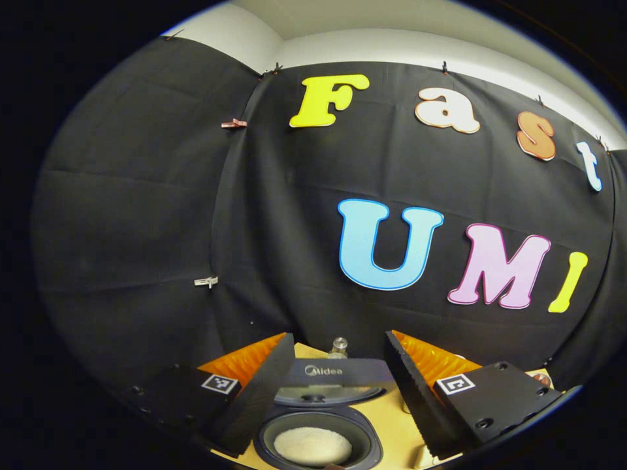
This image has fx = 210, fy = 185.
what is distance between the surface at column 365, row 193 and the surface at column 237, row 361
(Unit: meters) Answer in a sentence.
They're about 0.631 m apart.
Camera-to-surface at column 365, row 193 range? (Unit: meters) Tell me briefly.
Looks like 0.642 m.
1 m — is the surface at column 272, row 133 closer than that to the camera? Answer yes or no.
Yes.
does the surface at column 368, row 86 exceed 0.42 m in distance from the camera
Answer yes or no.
Yes.
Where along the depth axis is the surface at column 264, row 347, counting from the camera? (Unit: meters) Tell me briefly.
0.115 m, roughly.
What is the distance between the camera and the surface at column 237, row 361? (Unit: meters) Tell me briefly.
Somewhere near 0.094 m.
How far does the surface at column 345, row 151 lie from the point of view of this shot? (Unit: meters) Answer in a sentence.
The surface at column 345, row 151 sits about 0.658 m away.
